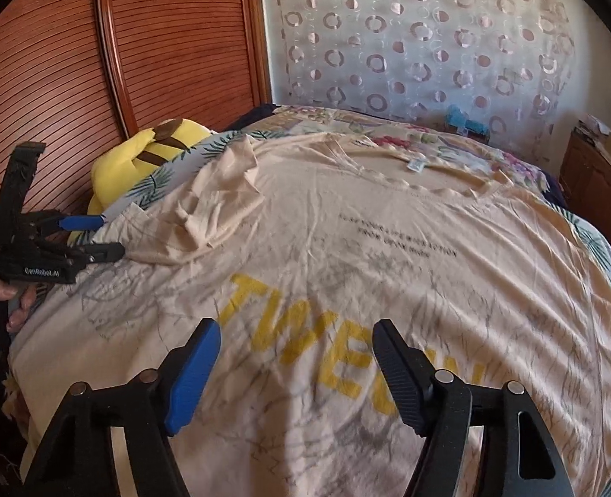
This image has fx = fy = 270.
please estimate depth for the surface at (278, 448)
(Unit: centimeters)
10.6 centimeters.

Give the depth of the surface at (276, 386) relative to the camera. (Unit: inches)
5.2 inches.

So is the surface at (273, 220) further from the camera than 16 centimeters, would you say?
Yep.

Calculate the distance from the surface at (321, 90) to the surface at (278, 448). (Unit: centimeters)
216.9 centimeters.

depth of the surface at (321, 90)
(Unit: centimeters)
181.7 centimeters.

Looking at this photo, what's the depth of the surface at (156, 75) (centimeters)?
63.9 centimeters.

